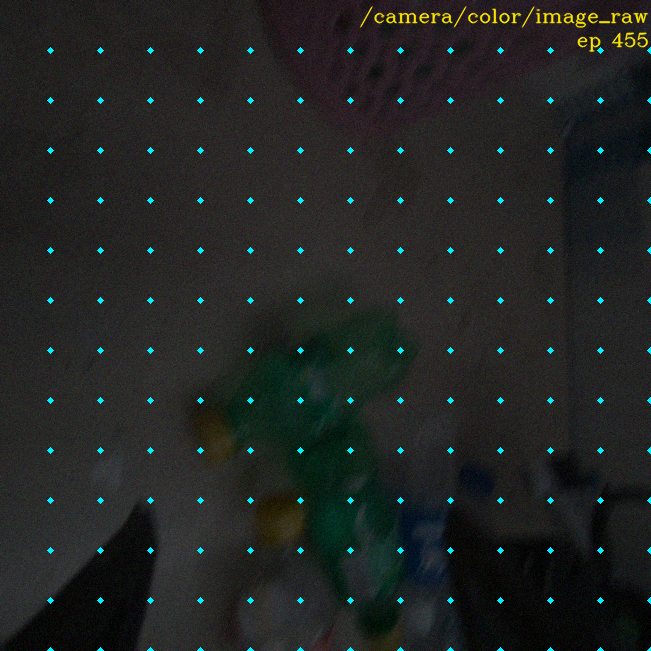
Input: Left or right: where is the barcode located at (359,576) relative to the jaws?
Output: right
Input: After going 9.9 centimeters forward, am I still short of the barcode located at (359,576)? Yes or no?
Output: no
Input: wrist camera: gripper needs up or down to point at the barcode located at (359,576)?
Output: down
